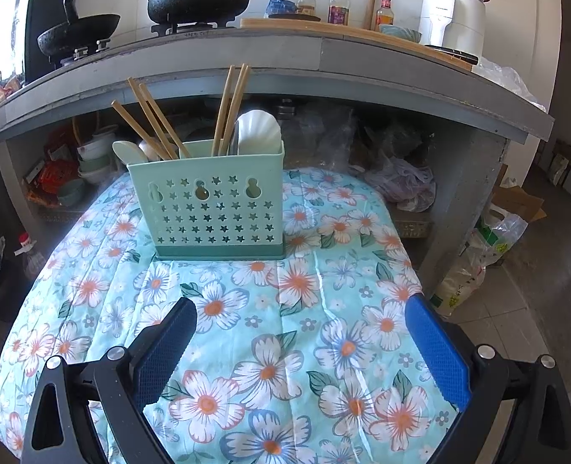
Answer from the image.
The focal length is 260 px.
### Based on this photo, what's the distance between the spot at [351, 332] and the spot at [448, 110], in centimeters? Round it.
45 cm

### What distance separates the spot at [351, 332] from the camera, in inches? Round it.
10 in

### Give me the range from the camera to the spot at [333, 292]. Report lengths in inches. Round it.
12 in

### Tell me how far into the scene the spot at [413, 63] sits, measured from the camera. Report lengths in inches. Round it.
13 in

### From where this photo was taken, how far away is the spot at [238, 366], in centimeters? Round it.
22 cm

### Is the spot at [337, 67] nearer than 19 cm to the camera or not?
No

